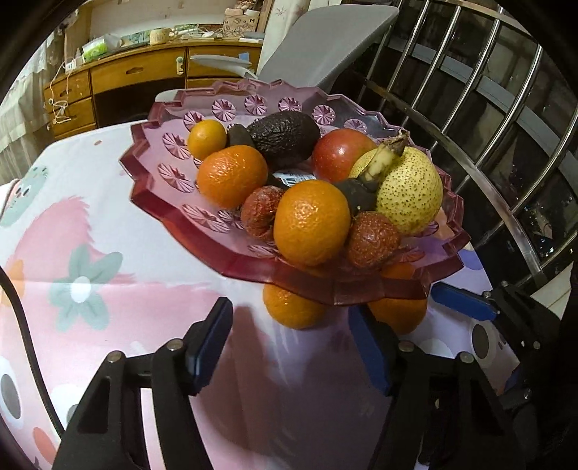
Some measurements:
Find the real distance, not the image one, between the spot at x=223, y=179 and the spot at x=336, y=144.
It's about 4.1 inches.

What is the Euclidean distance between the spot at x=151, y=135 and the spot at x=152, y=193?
Just about 2.9 inches.

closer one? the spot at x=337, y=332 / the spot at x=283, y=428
Pretty sure it's the spot at x=283, y=428.

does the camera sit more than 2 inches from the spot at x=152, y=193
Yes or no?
Yes.

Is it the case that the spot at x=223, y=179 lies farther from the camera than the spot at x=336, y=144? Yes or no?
No.

